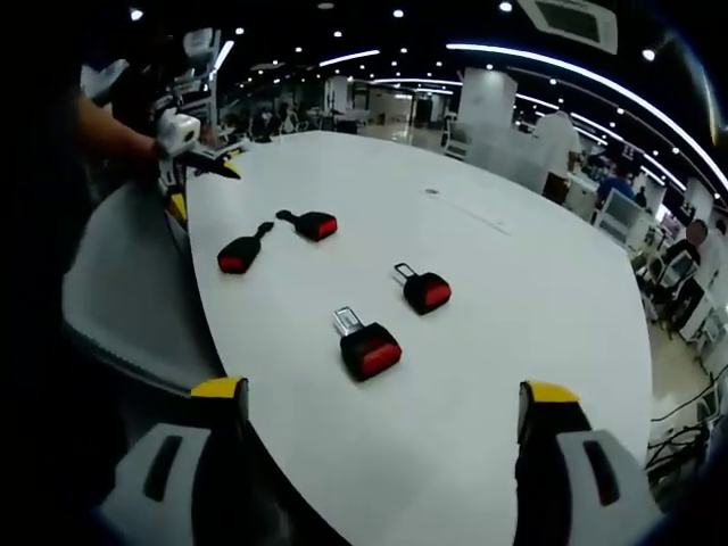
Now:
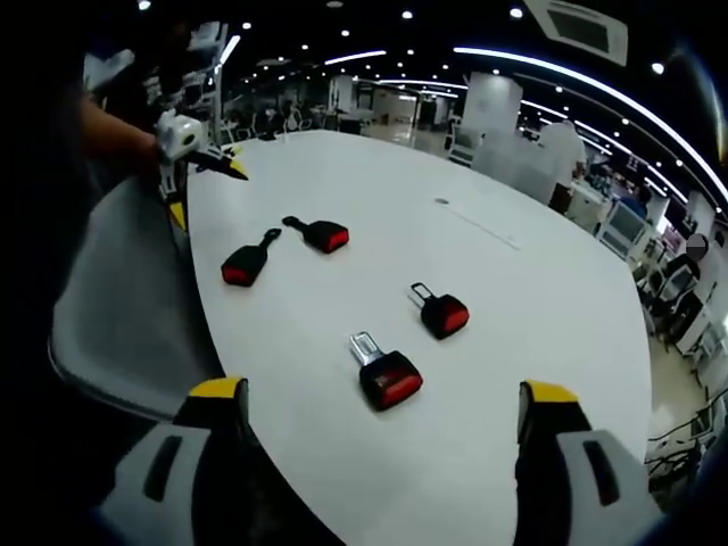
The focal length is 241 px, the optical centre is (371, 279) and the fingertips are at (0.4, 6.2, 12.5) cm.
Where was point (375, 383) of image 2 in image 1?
[355, 352]
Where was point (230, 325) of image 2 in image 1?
[226, 311]
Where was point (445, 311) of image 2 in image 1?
[426, 286]
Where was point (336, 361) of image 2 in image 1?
[322, 339]
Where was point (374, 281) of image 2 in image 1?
[360, 264]
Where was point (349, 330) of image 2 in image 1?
[334, 307]
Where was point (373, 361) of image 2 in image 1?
[353, 332]
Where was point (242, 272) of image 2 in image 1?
[237, 260]
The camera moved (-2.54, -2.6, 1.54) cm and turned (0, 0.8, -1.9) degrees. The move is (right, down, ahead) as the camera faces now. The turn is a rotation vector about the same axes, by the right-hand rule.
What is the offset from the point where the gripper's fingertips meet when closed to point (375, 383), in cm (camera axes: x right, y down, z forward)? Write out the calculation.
In image 1: (355, 352)
Lens distortion: too large to triangulate
Estimated depth ≈ 20.9 cm
Right of the camera ≈ 0.4 cm
Down from the camera ≈ 9.6 cm
Offset = (right, down, depth) - fingertips = (0.4, 9.6, 20.9) - (0.4, 6.2, 12.5) = (0.0, 3.4, 8.4) cm
Between the fingers? no
